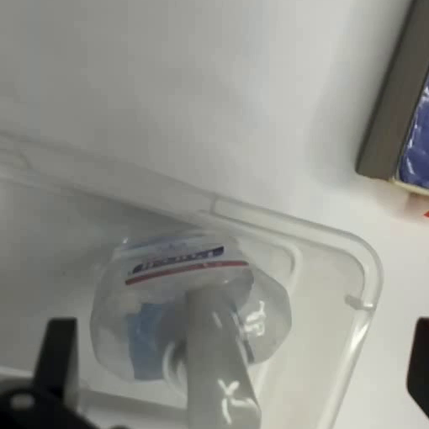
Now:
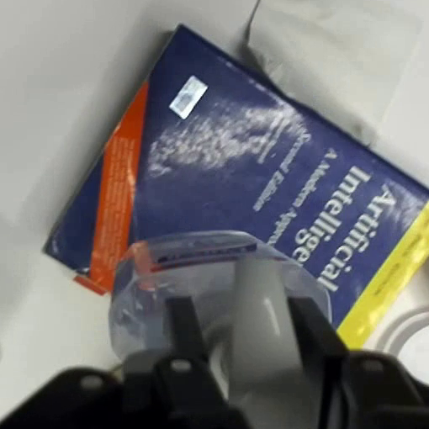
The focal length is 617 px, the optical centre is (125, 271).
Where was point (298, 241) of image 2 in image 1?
out of view
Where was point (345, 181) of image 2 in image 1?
out of view
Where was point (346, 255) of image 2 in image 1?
out of view
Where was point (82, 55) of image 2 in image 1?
out of view
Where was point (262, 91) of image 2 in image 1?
out of view
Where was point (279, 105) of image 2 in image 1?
out of view
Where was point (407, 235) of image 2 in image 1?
out of view
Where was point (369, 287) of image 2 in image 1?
out of view
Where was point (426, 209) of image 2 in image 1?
out of view
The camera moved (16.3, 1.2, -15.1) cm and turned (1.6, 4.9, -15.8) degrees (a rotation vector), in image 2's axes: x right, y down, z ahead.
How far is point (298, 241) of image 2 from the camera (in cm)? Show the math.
In image 1: out of view, so can't triangulate
Estimated depth ≈ 44.8 cm
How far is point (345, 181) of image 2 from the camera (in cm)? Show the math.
In image 1: out of view, so can't triangulate
Estimated depth ≈ 43.9 cm
